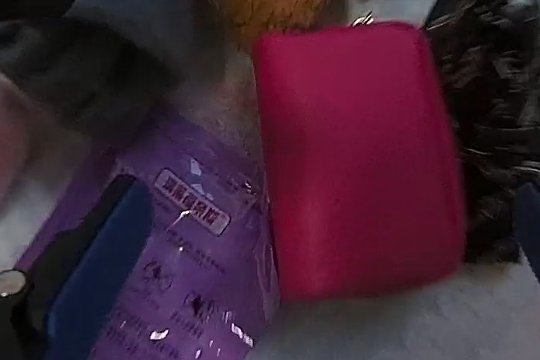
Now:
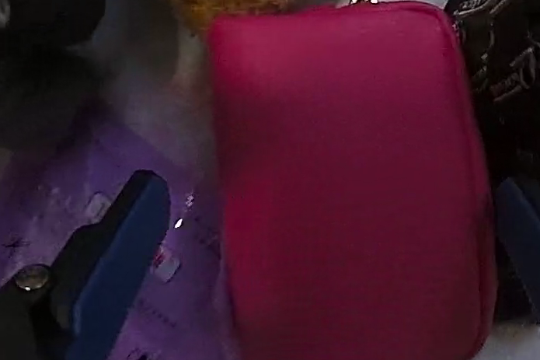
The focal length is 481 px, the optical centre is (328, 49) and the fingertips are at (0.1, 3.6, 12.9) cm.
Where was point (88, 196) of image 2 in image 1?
[155, 174]
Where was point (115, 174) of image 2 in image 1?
[178, 156]
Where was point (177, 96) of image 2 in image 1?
[225, 96]
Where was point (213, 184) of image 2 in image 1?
[255, 161]
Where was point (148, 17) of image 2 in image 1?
[202, 36]
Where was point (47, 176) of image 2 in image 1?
[121, 162]
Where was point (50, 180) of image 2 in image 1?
[125, 164]
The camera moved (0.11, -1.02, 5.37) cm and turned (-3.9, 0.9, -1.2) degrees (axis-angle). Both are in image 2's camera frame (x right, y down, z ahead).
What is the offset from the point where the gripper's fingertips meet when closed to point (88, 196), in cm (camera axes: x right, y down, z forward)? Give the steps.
Same point in image 1: (155, 174)
Lens distortion: too large to triangulate
Depth by eye ≈ 13.6 cm
Right of the camera ≈ -7.8 cm
Down from the camera ≈ 4.7 cm
From the fingertips = (right, down, depth) - fingertips = (-7.8, 4.7, 13.6) - (0.1, 3.6, 12.9) = (-7.9, 1.1, 0.7) cm
Would closing now pinch that exact spot? no
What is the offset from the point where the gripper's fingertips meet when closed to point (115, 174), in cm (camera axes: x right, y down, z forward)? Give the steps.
Same point in image 1: (178, 156)
Lens distortion: too large to triangulate
Depth by eye ≈ 13.9 cm
Right of the camera ≈ -6.8 cm
Down from the camera ≈ 4.0 cm
From the fingertips = (right, down, depth) - fingertips = (-6.8, 4.0, 13.9) - (0.1, 3.6, 12.9) = (-6.9, 0.4, 1.0) cm
Would closing now pinch that exact spot? no
